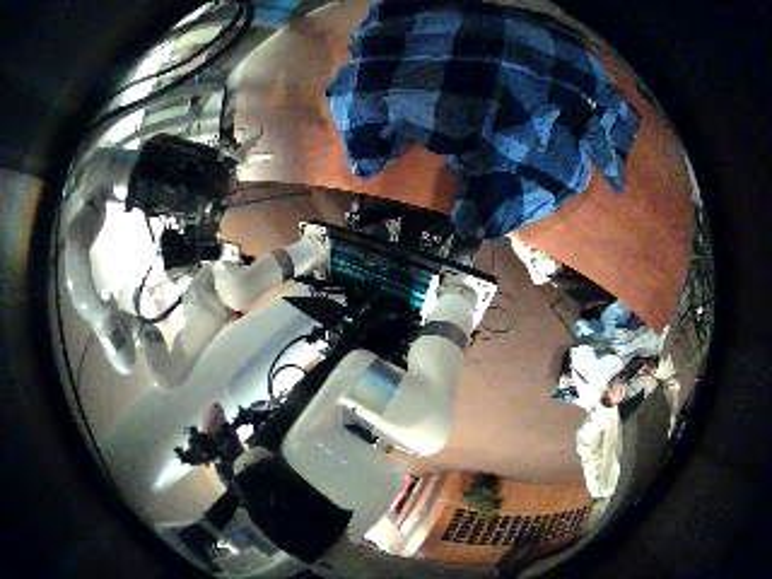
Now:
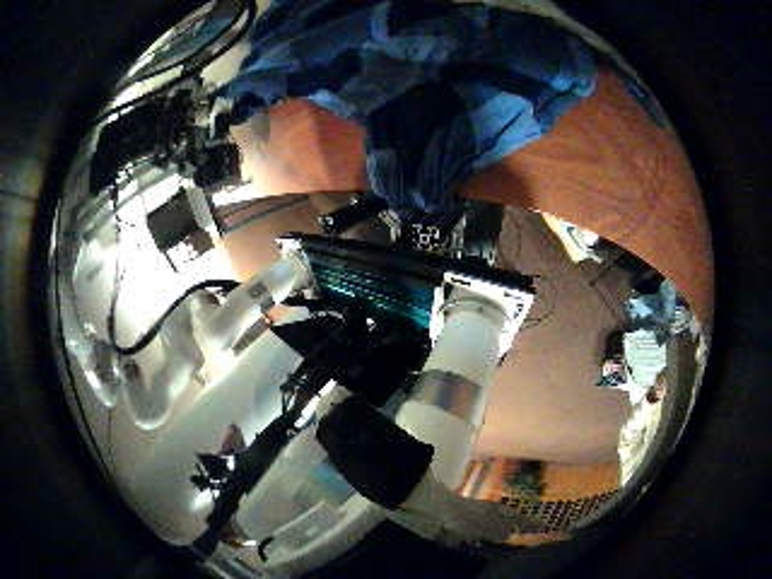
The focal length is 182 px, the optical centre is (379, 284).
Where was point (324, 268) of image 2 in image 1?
[340, 253]
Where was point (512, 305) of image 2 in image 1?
[482, 291]
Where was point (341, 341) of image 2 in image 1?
[354, 310]
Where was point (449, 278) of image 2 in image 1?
[444, 270]
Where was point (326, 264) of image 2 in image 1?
[343, 249]
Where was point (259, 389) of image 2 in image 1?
[242, 364]
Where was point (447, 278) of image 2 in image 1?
[442, 270]
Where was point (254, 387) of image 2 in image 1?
[237, 361]
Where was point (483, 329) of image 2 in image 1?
[463, 303]
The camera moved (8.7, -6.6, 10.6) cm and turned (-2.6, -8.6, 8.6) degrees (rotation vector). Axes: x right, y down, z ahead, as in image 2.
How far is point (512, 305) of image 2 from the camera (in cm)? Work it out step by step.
In image 1: (482, 291)
Lens distortion: too large to triangulate
Depth ≈ 21.2 cm
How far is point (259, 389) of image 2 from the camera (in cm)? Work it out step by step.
In image 1: (242, 364)
Lens distortion: too large to triangulate
Depth ≈ 67.0 cm
